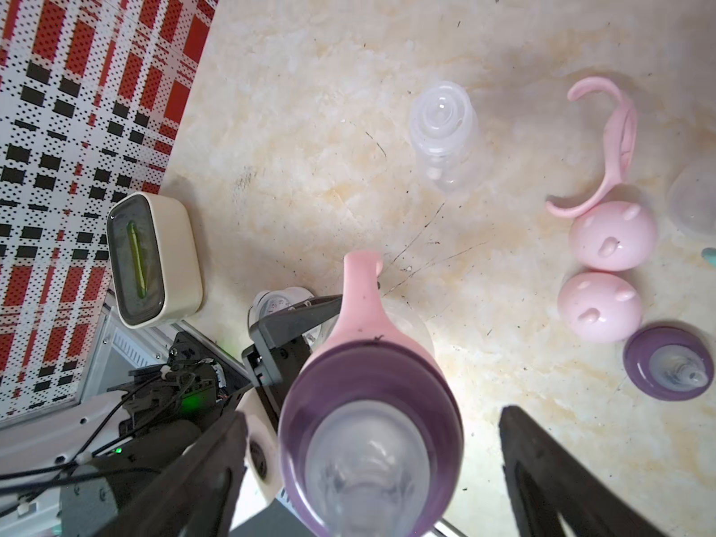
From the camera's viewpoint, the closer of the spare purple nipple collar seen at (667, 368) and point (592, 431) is the spare purple nipple collar seen at (667, 368).
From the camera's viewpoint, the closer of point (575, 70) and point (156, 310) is point (575, 70).
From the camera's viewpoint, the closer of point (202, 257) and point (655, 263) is point (655, 263).
